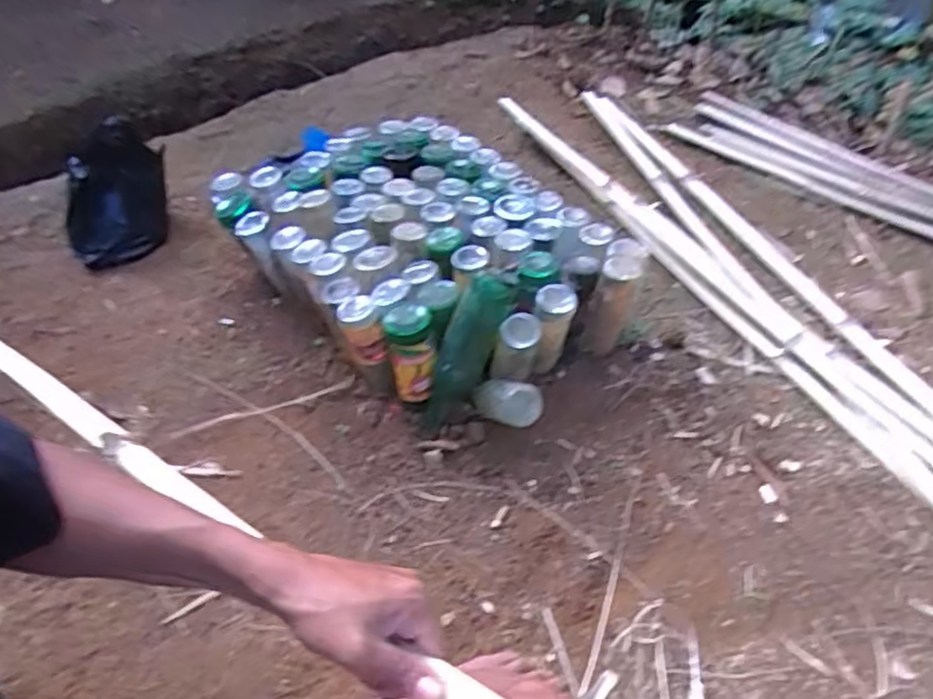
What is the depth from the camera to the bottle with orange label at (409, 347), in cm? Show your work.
Edge pixels: (403, 303), (420, 404)
Actual size parallel to the image plane ≈ 15.5 cm
Size in pixels = √((420 - 403)² + (404 - 303)²) = 102 px
Focal length ≈ 670 px
Depth = focal length × actual size / size in pixels = 670 × 15.5 / 102 = 101.8 cm
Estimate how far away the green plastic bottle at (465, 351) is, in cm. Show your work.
Edge pixels: (500, 270), (429, 433)
Actual size parallel to the image plane ≈ 27.1 cm
Size in pixels = √((500 - 429)² + (433 - 270)²) = 178 px
Depth = focal length × actual size / size in pixels = 670 × 27.1 / 178 = 102.0 cm
